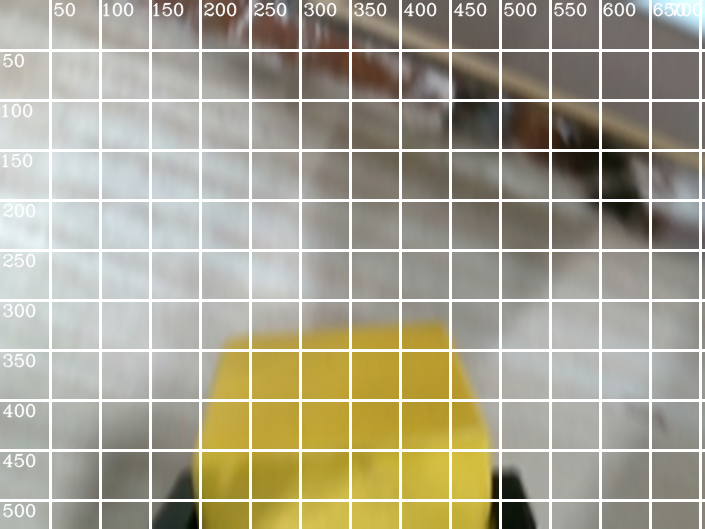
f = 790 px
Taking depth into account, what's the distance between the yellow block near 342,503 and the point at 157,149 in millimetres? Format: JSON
{"value_mm": 105}
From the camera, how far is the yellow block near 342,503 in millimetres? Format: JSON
{"value_mm": 134}
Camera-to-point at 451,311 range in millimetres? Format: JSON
{"value_mm": 216}
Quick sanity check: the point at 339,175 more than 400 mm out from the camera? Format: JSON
{"value": false}
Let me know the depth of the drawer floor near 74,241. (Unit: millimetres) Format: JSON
{"value_mm": 207}
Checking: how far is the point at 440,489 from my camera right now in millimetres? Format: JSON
{"value_mm": 133}
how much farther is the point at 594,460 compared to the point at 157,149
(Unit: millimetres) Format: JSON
{"value_mm": 38}
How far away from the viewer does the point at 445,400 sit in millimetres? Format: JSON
{"value_mm": 144}
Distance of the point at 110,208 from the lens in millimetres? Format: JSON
{"value_mm": 203}
